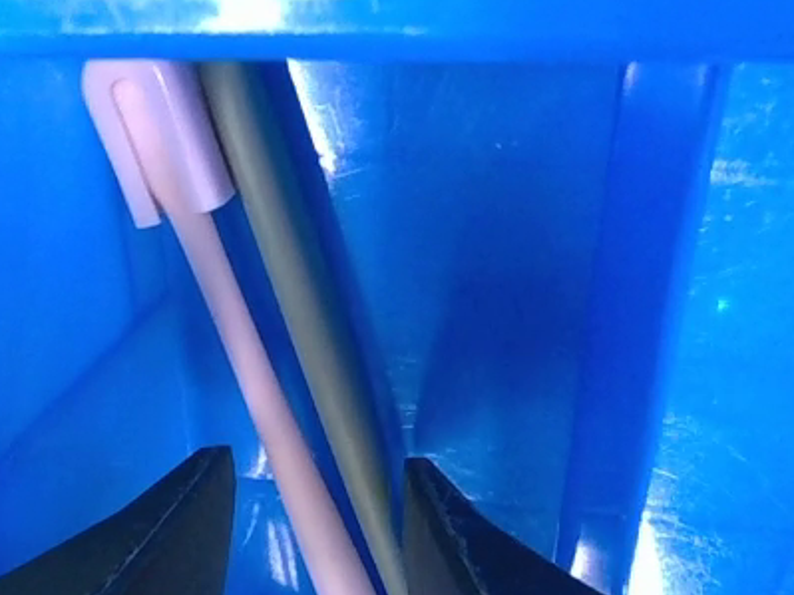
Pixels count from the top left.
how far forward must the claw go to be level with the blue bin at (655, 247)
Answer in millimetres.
roughly 19 millimeters
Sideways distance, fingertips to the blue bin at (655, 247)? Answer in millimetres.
57 millimeters right
